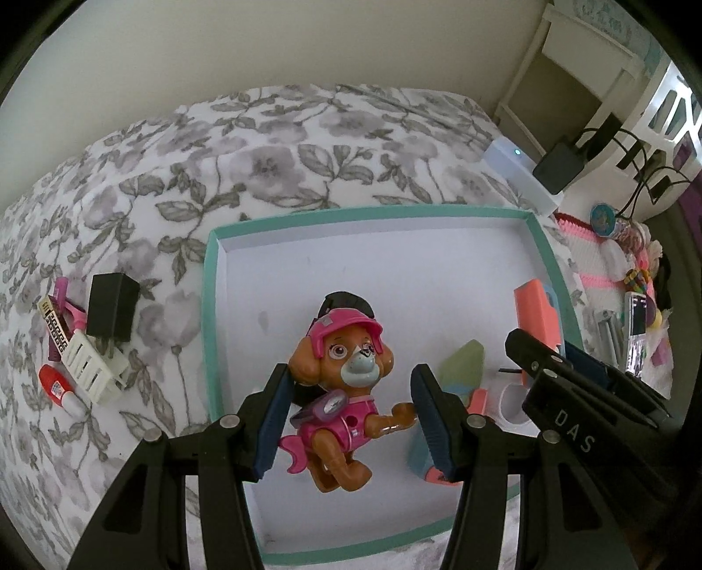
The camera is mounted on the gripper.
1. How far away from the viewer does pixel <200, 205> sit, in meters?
~0.21m
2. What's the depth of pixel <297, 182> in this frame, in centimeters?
~22cm
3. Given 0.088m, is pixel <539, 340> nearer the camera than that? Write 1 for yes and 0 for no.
0
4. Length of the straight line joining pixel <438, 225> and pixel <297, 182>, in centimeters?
~13cm
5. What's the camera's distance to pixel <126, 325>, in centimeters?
~16cm
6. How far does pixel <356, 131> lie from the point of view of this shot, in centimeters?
~26cm
